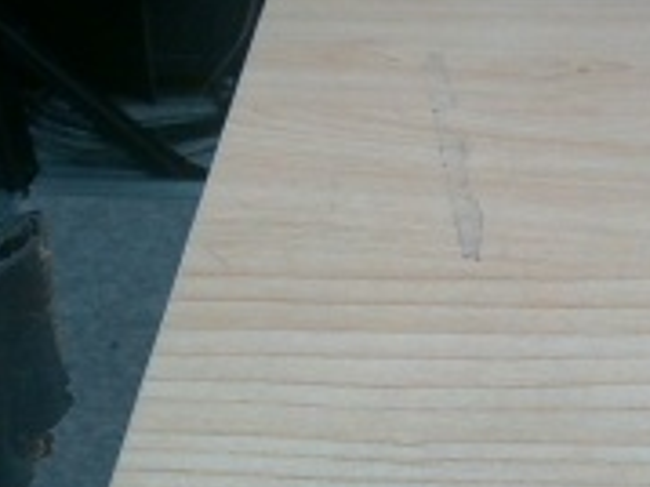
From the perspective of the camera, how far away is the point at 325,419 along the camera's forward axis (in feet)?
0.569

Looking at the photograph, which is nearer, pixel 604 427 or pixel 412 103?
pixel 604 427

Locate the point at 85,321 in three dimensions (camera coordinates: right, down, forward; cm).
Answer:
(-30.9, 10.1, 103.9)

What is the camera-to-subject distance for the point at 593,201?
241 mm

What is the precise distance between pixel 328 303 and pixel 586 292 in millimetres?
68

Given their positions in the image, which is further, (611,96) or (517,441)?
(611,96)

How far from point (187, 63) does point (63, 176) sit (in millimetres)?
283

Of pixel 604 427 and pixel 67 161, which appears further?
pixel 67 161

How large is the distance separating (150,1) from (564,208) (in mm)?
1197

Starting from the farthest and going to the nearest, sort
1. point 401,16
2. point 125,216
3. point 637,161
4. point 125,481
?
1. point 125,216
2. point 401,16
3. point 637,161
4. point 125,481

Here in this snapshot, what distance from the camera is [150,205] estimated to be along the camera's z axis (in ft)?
4.078

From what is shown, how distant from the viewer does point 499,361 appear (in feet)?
0.613

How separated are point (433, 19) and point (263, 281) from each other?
20.0cm

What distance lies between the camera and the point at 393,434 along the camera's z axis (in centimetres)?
17.0

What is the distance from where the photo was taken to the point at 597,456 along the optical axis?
16.5 centimetres

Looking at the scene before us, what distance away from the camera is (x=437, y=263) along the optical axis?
0.712 feet

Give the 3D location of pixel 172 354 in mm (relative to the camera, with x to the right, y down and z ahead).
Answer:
(-36, 26, 190)

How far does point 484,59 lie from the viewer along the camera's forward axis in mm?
324

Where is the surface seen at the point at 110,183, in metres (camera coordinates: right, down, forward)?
(-0.346, -0.098, 1.294)

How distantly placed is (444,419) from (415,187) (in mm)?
93

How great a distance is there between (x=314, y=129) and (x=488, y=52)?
10.0 centimetres

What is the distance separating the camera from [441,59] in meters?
0.324

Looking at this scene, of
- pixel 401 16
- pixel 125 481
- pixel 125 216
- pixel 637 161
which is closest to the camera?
pixel 125 481
